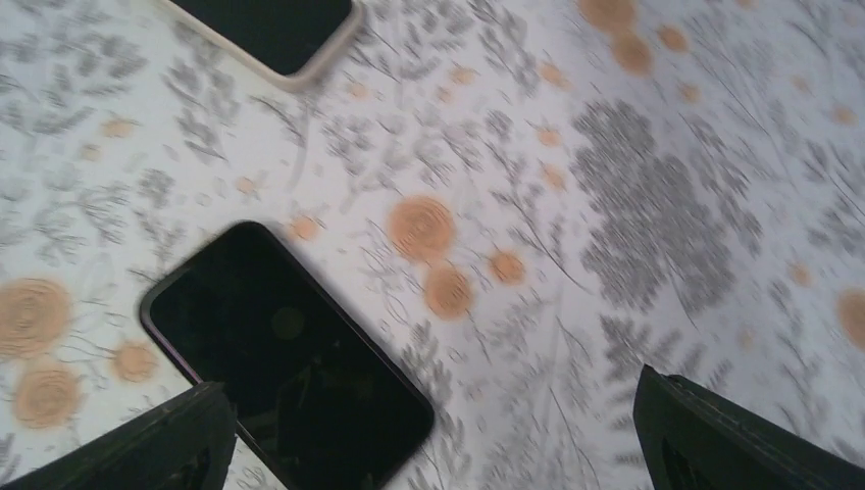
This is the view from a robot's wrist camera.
How far ahead, along the approach direction, is the case at (296, 82) from the gripper fingers? Report lengths in cm.
Answer: 19.9cm.
How far ahead of the fingertips, along the approach axis, is the phone at (247, 324)? Report lengths in cm.
Answer: 11.0cm.
Relative to my gripper, is the phone at (247, 324) on the left or the right?
Answer: Left.
